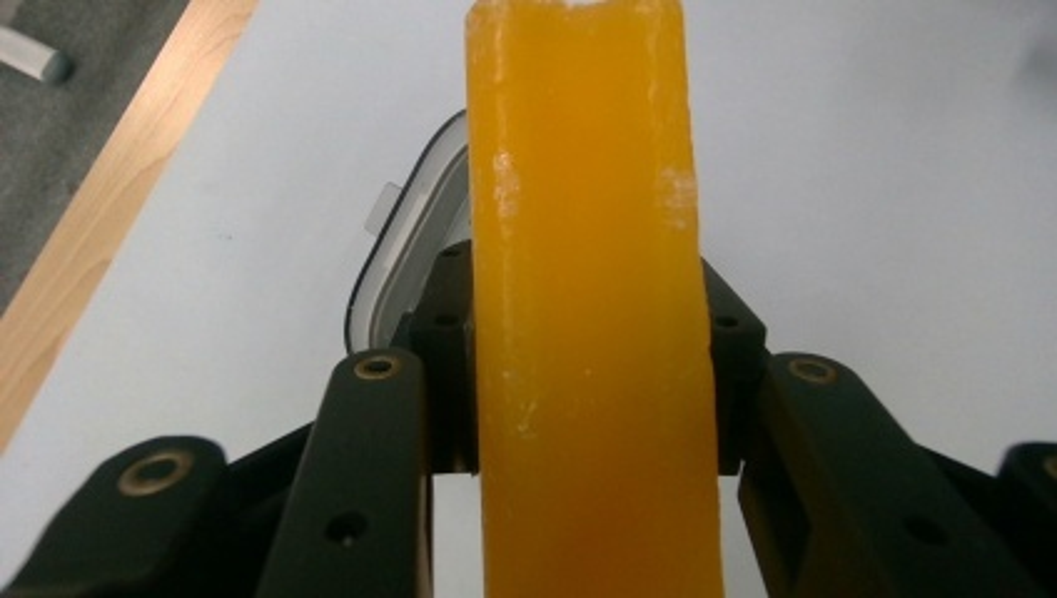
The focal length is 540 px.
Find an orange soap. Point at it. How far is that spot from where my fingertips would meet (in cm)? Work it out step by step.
Where the fingertips would meet: pixel (577, 308), depth ≈ 11.2 cm
Orange soap: pixel (597, 397), depth ≈ 7.5 cm
Forward = object depth - fingertip depth = 7.5 - 11.2 = -3.7 cm
Right of the fingertips ≈ 0.0 cm
Down from the fingertips ≈ 1.2 cm
Straight-line distance = √(forward² + right² + down²) = √((-3.7)² + 0.0² + 1.2²) = 3.9 cm
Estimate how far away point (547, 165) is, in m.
0.078
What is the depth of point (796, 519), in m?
0.068
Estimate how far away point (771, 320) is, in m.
0.239
